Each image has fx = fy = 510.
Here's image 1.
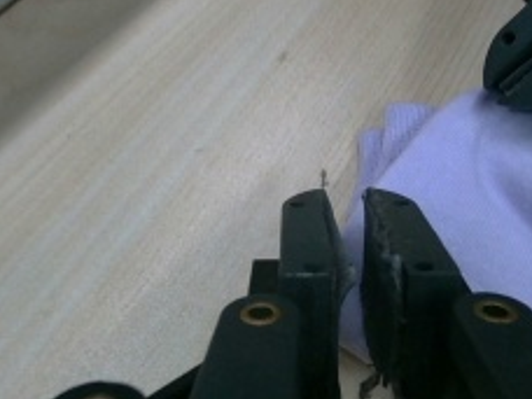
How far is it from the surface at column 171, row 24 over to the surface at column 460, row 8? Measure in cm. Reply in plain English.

Best guess: 8.8 centimetres.

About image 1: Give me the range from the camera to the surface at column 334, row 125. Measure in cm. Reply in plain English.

13.8 centimetres, roughly.

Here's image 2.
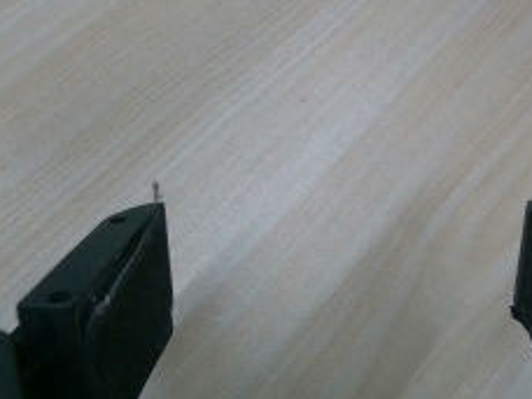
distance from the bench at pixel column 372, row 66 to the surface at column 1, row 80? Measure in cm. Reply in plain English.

Best guess: 10.4 centimetres.

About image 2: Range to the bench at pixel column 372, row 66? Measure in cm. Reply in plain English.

It's 14.8 centimetres away.

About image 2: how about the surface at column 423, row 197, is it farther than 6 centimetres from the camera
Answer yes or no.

Yes

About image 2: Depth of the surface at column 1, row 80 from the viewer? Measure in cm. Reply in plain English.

14.3 centimetres or so.

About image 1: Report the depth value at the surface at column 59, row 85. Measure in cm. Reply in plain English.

It's roughly 14.4 centimetres from the lens.

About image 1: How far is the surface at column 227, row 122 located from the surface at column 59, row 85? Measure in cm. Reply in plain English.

Approximately 4.8 centimetres.

